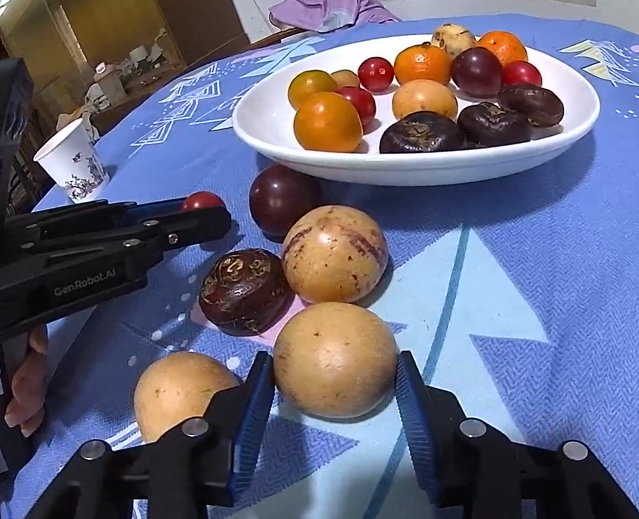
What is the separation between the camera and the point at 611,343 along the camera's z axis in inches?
4.01

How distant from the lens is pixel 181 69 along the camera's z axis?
3.395ft

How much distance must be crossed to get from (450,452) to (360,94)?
20.1cm

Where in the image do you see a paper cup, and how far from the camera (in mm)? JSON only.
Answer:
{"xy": [72, 167], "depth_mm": 307}

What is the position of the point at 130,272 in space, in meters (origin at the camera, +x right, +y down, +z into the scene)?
(-0.071, 0.004, 0.120)

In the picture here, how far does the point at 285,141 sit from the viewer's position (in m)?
0.238

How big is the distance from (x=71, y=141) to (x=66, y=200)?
104 millimetres

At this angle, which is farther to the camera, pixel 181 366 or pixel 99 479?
pixel 181 366

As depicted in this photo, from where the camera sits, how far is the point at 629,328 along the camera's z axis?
102 mm

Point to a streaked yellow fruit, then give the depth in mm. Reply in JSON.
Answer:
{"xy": [336, 253], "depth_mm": 135}

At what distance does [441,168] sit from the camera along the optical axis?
0.444ft

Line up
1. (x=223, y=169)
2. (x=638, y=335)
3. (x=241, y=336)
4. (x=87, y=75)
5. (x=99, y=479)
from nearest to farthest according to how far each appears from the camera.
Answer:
(x=99, y=479)
(x=638, y=335)
(x=241, y=336)
(x=223, y=169)
(x=87, y=75)

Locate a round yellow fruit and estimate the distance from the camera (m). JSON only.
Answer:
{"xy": [335, 360], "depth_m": 0.108}

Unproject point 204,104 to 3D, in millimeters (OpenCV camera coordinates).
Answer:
(-153, -205, 421)

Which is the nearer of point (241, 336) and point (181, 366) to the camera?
point (181, 366)

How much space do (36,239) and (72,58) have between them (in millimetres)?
2025

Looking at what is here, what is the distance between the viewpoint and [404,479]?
99mm

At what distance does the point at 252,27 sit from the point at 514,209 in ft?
4.947

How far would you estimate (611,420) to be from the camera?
8.4 centimetres

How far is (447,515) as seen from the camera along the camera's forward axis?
0.086 m

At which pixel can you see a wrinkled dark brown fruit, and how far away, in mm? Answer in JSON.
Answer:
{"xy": [246, 291], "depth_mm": 149}

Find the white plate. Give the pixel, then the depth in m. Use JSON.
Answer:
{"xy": [573, 99], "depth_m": 0.177}
